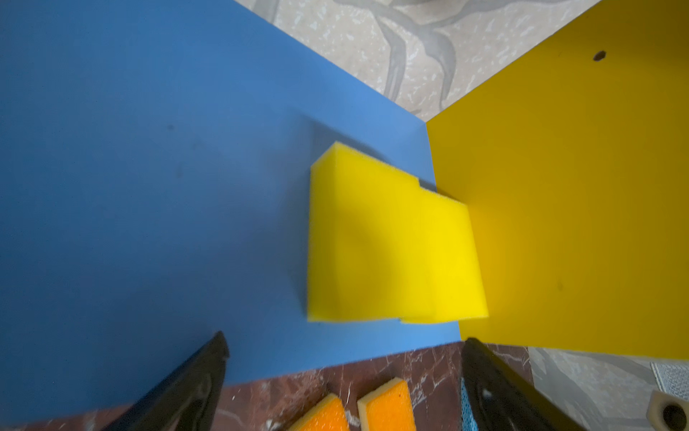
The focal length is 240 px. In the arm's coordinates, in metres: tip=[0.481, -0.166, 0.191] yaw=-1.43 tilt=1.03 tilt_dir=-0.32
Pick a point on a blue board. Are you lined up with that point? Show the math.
Blue board: pixel (148, 186)
Going straight down, the gripper lands at: (299, 348)
Gap right in the image ≈ -0.075 m
Gap up in the image ≈ 0.059 m
Image right, in the arm's axes = (cos(yaw), sin(yaw)) = (cos(-1.43), sin(-1.43)) = (0.140, -0.990)
Image up, in the arm's axes = (-sin(yaw), cos(yaw)) = (0.990, 0.140)
Move = gap right × image right + gap up × image up = -0.075 × (0.140, -0.990) + 0.059 × (0.990, 0.140) = (0.048, 0.083) m
Target = tip + move = (0.481, -0.166) + (0.048, 0.083) = (0.529, -0.083) m
Distance to move = √(0.048² + 0.083²) = 0.096 m
Lined up (within 0.02 m)? 0.096 ≥ 0.02, so no
